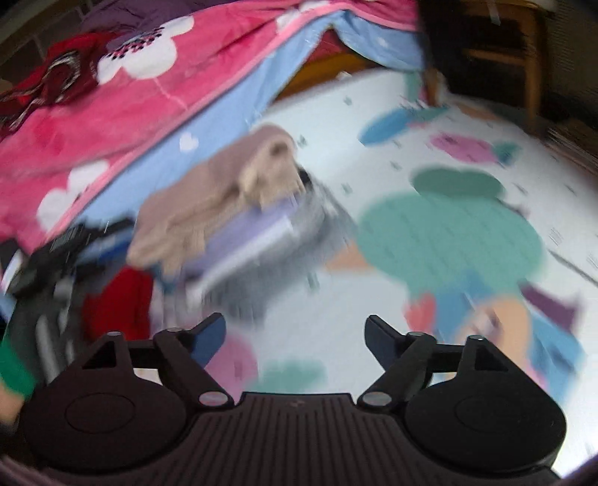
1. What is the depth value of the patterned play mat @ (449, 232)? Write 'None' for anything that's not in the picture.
about 43.0 cm
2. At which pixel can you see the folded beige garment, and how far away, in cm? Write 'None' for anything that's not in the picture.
(221, 187), 32.6 cm
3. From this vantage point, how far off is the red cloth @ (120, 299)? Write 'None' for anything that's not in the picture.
about 35.5 cm
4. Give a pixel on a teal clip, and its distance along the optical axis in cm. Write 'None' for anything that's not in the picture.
None
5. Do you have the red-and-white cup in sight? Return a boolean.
false
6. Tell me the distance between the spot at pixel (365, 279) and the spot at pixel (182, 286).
about 28.0 cm
